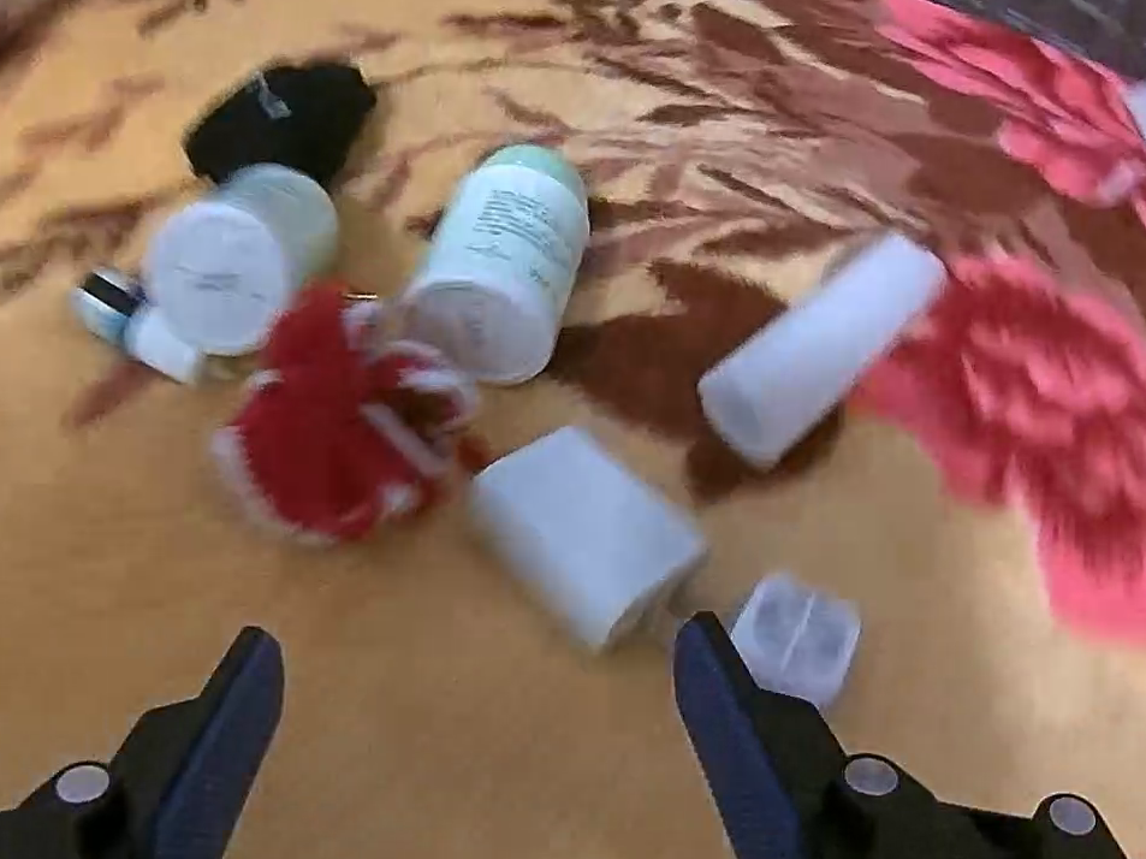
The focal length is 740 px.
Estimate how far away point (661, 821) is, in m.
0.143
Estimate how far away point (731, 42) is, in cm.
36.8
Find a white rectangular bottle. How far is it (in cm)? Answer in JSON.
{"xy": [580, 539], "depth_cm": 17.5}
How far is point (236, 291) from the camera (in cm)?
20.2
